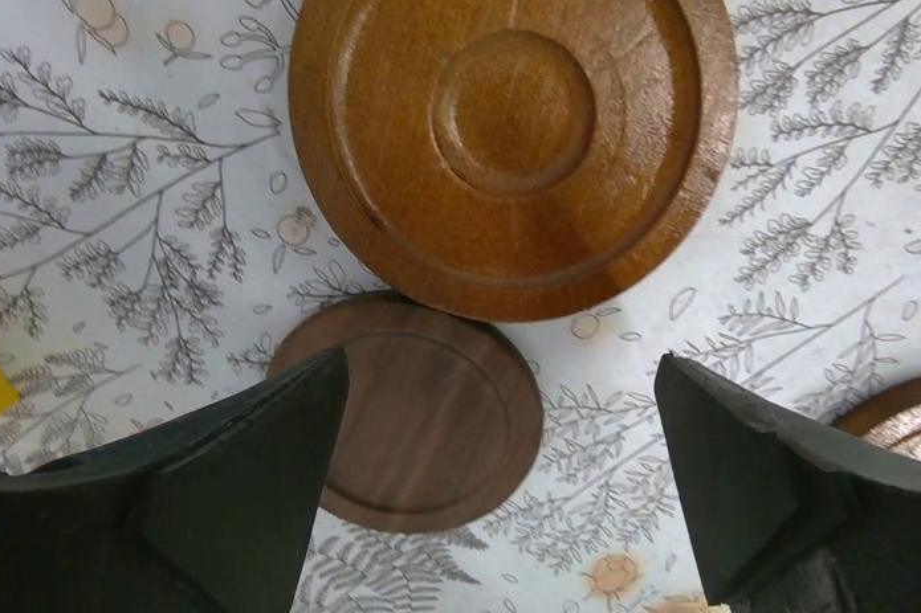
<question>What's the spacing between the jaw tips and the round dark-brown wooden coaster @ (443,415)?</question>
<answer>Distance is 3.9cm.</answer>
